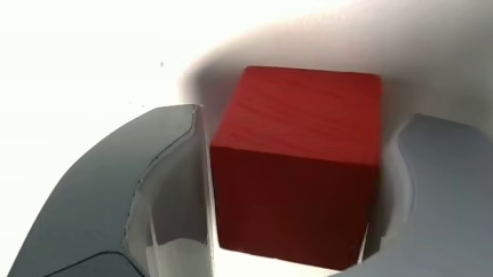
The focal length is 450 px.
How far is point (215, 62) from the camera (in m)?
0.140
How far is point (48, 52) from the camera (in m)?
0.158
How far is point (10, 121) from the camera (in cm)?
18.8
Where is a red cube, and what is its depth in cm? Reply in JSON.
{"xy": [299, 163], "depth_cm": 10.1}
